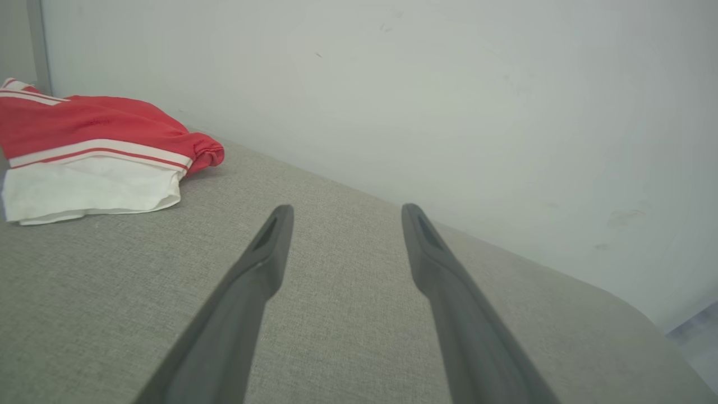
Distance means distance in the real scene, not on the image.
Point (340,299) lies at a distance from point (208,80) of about 22.7 inches.
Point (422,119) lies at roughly 23.6 inches from the camera.
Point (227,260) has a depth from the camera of 10.2 inches.
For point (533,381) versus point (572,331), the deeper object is point (572,331).
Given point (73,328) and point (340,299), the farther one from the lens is point (340,299).
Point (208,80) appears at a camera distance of 23.5 inches.
